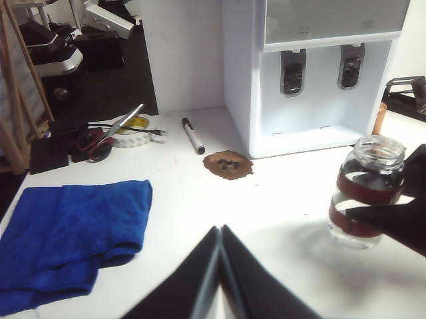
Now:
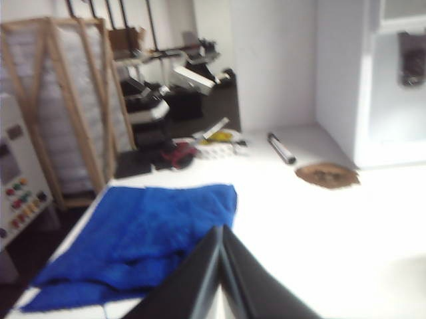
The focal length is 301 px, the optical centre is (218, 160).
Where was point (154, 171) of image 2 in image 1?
[70, 163]
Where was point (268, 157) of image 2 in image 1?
[181, 145]
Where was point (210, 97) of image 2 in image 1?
[130, 41]
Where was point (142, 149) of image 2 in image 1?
[56, 139]
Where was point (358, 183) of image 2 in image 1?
[251, 172]
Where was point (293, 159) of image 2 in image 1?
[202, 148]
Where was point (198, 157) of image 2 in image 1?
[115, 146]
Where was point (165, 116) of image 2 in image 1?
[79, 66]
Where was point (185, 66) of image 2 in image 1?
[99, 4]
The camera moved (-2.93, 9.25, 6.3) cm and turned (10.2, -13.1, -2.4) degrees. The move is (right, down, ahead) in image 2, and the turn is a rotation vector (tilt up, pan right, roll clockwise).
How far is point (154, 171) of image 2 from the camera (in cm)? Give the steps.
In image 1: (70, 163)
Lens distortion: small
Without the rotation = (70, 163) rotated by (-10.2, 13.1, 2.4) degrees = (146, 211)
Shift in y = 211 - 171 = 40 px
Pixels from centre = 211 - 160 = 51 px
Depth = (focal length × move down - pixels from centre × move ahead) / shift = (301 × 9.25 - 51 × 6.3) / 40 = (2784.25 - 321.3) / 40 = 2462.95 / 40 = 61.6 cm
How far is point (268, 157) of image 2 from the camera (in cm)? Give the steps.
In image 1: (181, 145)
Lens distortion: small
Without the rotation = (181, 145) rotated by (-10.2, 13.1, 2.4) degrees = (250, 199)
Shift in y = 199 - 157 = 42 px
Pixels from centre = 199 - 160 = 39 px
Depth = (focal length × move down - pixels from centre × move ahead) / shift = (301 × 9.25 - 39 × 6.3) / 42 = (2784.25 - 245.7) / 42 = 2538.55 / 42 = 60.4 cm
